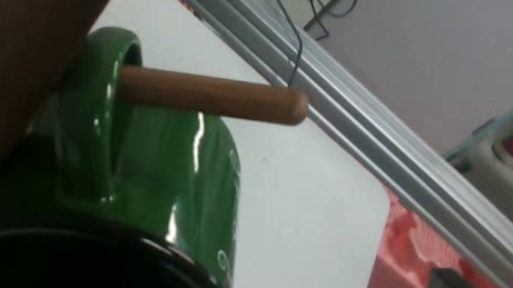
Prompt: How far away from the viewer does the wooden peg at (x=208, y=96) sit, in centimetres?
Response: about 16.0 centimetres

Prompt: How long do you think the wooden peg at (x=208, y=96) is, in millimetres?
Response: about 45 millimetres

